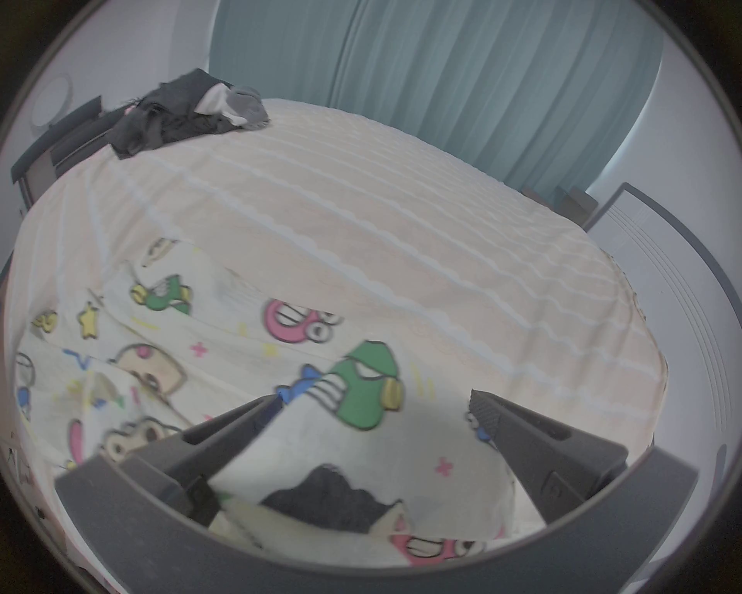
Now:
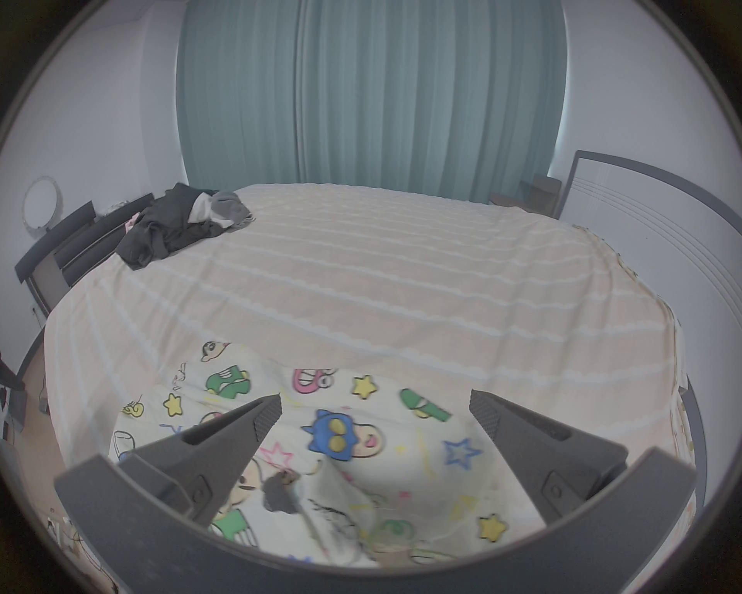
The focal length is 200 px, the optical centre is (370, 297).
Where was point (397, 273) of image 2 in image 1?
[430, 222]
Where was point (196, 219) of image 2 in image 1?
[204, 110]
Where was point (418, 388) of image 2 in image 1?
[441, 367]
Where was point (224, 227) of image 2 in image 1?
[234, 125]
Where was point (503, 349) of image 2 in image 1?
[532, 344]
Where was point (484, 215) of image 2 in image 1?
[518, 203]
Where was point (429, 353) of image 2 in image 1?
[460, 324]
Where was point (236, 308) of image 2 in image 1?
[222, 206]
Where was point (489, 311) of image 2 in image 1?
[521, 298]
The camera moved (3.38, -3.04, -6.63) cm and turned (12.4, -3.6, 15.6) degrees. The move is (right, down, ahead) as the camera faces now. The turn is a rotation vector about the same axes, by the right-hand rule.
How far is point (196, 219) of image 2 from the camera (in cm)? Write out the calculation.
Match in image 1: (204, 110)
Lens distortion: too large to triangulate
Depth by eye ≈ 45.0 cm
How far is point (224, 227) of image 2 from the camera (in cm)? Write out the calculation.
Match in image 1: (234, 125)
Lens distortion: too large to triangulate
Depth by eye ≈ 50.4 cm
